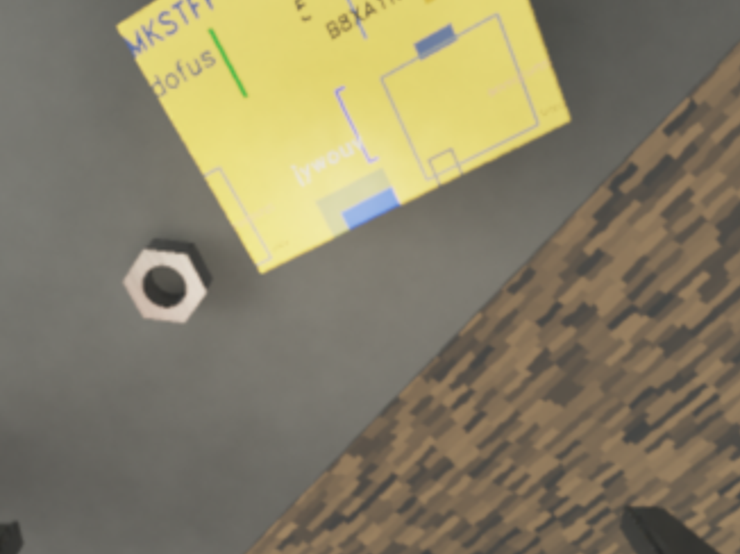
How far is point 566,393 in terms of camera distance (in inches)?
53.66

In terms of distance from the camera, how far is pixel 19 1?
0.27m

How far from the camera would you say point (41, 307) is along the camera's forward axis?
31.2cm

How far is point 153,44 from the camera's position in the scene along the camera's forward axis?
0.720ft

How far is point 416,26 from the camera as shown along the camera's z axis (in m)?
0.22

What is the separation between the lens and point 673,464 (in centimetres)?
142.8

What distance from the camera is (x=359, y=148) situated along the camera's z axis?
0.766ft

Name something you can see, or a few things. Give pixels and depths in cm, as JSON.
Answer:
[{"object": "box", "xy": [355, 51], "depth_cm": 22.3}, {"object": "nut", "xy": [160, 298], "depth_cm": 30.2}]
